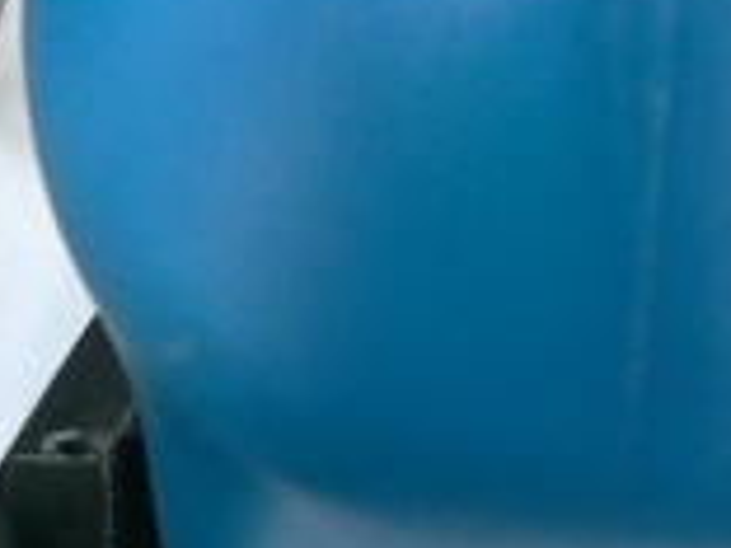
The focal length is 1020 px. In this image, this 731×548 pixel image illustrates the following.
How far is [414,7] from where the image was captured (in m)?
0.043

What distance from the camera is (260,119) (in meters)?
0.045

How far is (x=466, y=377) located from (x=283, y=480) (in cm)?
1.1

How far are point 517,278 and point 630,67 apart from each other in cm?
1.0

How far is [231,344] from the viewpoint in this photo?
0.047m

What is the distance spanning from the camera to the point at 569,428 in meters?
0.047

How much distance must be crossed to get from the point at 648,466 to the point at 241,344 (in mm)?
20

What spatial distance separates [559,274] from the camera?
45 mm

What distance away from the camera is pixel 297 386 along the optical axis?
4.7 cm

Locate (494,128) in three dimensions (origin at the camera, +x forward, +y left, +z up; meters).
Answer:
(0.044, -0.005, 0.006)

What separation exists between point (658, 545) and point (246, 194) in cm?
2.7

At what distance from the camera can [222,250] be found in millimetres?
47

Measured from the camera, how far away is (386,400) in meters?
0.047

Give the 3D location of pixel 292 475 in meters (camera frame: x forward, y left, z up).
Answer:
(0.050, 0.004, -0.010)

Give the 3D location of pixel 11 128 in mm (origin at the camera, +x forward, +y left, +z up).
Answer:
(330, 115, 47)

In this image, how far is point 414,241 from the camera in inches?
1.78
